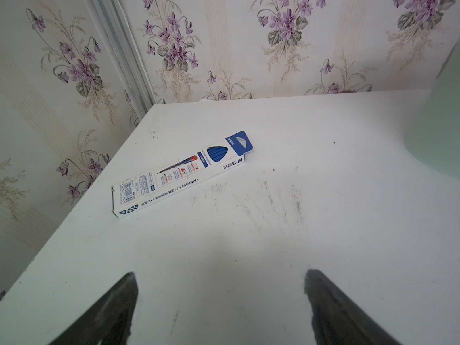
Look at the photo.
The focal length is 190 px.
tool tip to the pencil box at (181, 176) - 180 millimeters
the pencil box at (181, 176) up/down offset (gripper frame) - down by 37 millimeters
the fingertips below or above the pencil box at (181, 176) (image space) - below
